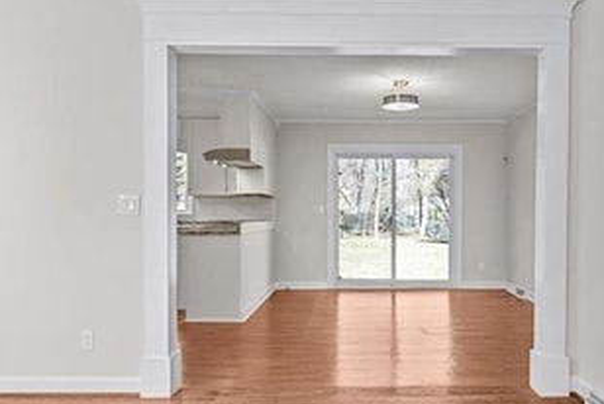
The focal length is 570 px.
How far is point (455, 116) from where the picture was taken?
25.7 ft

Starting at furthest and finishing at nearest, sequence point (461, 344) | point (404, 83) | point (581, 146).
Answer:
point (404, 83) → point (461, 344) → point (581, 146)

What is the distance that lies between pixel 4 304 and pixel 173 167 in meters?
1.28

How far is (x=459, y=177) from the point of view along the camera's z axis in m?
8.15

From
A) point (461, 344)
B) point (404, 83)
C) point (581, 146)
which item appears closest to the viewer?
point (581, 146)

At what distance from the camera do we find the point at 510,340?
15.4 ft

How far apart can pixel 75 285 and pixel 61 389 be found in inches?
24.9

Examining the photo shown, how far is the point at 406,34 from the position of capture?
3373 millimetres

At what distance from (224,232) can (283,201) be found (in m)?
2.54

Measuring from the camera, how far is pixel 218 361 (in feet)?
14.0

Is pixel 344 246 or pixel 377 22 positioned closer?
pixel 377 22

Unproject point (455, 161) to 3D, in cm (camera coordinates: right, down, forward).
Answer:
(229, -58, 818)

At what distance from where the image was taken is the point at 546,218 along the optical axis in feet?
11.0

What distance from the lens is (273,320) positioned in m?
5.89

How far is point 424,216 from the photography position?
827 centimetres

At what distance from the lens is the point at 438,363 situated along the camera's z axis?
13.2ft

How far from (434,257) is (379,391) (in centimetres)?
507

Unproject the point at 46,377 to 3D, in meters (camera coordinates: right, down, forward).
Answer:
(-1.52, 1.06, 3.54)

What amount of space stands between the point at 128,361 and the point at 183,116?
15.4 feet

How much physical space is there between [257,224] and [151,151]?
352 centimetres

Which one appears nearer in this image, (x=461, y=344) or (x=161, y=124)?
(x=161, y=124)

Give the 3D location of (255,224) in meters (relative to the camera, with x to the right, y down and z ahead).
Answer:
(-0.52, 0.28, 6.83)
